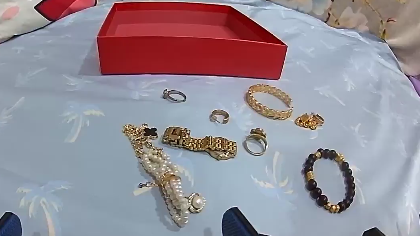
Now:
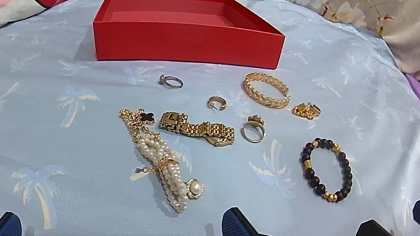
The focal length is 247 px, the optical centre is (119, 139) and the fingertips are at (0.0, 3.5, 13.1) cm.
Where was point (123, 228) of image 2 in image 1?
out of view
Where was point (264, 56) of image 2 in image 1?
[266, 67]
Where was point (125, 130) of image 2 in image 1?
[128, 145]
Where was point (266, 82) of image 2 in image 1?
[269, 93]
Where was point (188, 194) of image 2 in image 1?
[190, 209]
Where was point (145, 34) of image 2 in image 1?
[147, 48]
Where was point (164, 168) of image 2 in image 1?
[166, 183]
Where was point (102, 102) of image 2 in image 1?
[106, 117]
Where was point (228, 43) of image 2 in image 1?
[231, 55]
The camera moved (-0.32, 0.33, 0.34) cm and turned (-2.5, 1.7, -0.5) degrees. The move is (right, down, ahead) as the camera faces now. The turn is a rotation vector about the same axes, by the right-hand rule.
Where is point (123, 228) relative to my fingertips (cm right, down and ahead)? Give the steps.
Same point in image 1: out of view, so can't triangulate
Estimated depth ≈ 13.6 cm
Right of the camera ≈ 0.2 cm
Down from the camera ≈ 5.1 cm
Offset = (right, down, depth) − fingertips = (0.2, 5.1, 13.6) − (0.0, 3.5, 13.1) = (0.2, 1.6, 0.5) cm
Would the fingertips close on that exact spot? maybe
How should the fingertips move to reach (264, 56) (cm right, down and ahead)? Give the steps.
Same point in image 1: (266, 67)
Lens distortion: too large to triangulate
Estimated depth ≈ 26.2 cm
Right of the camera ≈ 18.4 cm
Down from the camera ≈ -10.6 cm
Offset = (right, down, depth) − fingertips = (18.4, -10.6, 26.2) − (0.0, 3.5, 13.1) = (18.4, -14.1, 13.1) cm
Would the fingertips close on that exact spot? no
